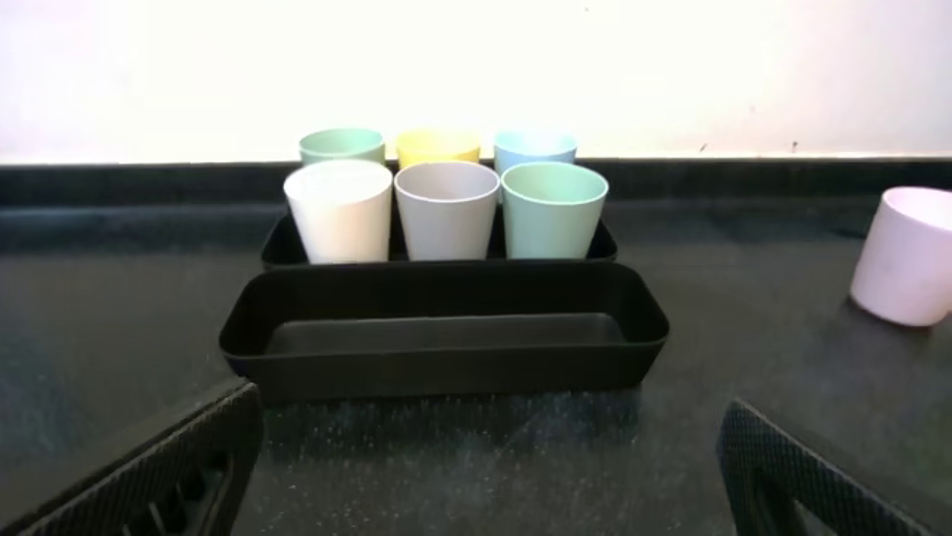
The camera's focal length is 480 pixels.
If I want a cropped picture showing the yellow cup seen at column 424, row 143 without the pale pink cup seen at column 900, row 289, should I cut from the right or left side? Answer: right
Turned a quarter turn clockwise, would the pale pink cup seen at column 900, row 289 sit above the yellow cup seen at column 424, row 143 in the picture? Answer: no
